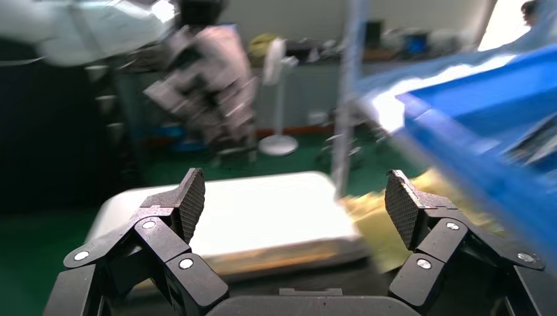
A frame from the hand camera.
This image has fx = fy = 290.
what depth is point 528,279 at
around 79 mm
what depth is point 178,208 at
around 114 mm
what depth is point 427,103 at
around 475 mm
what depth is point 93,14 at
around 481 mm
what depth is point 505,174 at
around 298 mm
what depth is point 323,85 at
around 2736 mm
